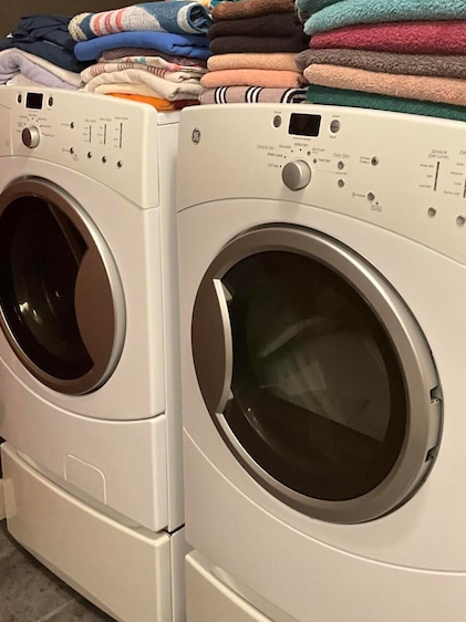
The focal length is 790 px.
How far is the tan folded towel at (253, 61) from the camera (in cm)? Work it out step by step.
Edge pixels: (207, 62), (297, 63)
True size ≈ 15.5 cm
Apparent size = √((297 − 207)² + (63 − 62)²) = 90 px
Distance = focal length × true size / apparent size = 790 × 15.5 / 90 = 136.1 cm
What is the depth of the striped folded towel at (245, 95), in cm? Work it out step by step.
Edge pixels: (200, 95), (305, 95)
True size ≈ 17.8 cm
Apparent size = 305 − 200 = 105 px
Distance = focal length × true size / apparent size = 790 × 17.8 / 105 = 133.9 cm
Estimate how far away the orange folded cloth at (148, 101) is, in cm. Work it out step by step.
Edge pixels: (106, 96), (198, 104)
True size ≈ 17.5 cm
Apparent size = √((198 − 106)² + (104 − 96)²) = 92 px
Distance = focal length × true size / apparent size = 790 × 17.5 / 92 = 150.3 cm
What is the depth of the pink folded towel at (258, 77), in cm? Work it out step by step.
Edge pixels: (201, 78), (303, 78)
True size ≈ 17.6 cm
Apparent size = 303 − 201 = 102 px
Distance = focal length × true size / apparent size = 790 × 17.6 / 102 = 136.3 cm
